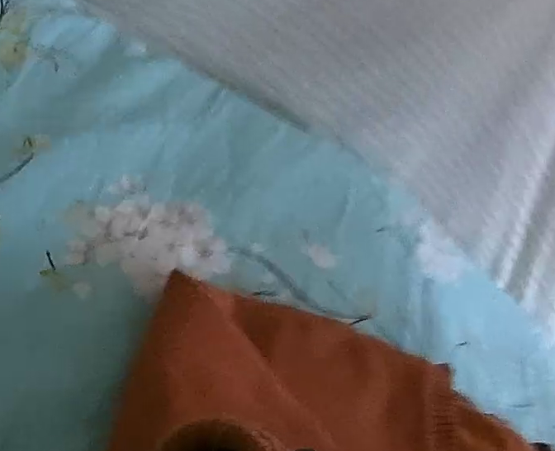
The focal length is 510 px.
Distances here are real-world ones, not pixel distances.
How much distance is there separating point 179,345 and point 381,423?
0.391 ft

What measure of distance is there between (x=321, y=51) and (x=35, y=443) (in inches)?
11.66

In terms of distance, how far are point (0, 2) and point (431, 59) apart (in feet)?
0.935

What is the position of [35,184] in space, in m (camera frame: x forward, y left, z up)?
(0.204, 0.104, 0.021)

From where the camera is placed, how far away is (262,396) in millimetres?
181

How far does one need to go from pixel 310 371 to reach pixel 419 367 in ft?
0.260

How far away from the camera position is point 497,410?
0.332 metres

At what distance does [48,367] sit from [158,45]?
244 mm

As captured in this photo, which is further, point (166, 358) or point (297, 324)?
point (297, 324)

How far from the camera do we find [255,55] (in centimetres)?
34.3

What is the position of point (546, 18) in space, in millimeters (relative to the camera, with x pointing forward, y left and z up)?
(316, -191, 161)

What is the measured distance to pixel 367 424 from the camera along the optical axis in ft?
0.751

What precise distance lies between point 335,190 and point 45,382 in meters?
0.235

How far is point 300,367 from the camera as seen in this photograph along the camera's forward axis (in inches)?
8.78

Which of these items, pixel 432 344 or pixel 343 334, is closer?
pixel 343 334

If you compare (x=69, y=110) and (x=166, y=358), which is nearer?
(x=166, y=358)

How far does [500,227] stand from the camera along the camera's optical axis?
419 millimetres

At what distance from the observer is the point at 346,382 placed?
23.6cm

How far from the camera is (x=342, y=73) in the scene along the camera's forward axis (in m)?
0.349

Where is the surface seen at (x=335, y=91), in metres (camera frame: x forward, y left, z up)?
(0.357, -0.041, 0.097)

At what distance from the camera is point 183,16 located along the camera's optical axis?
1.067 ft

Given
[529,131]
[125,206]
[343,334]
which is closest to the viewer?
[125,206]

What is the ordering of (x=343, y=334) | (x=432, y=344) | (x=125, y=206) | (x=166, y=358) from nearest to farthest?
(x=166, y=358) → (x=125, y=206) → (x=343, y=334) → (x=432, y=344)
